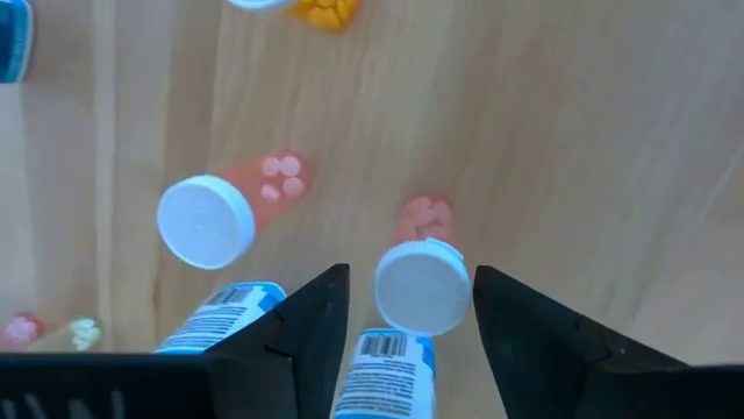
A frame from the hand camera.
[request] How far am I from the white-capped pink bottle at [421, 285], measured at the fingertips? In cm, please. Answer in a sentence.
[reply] The white-capped pink bottle at [421, 285] lies roughly 0.7 cm from the fingertips.
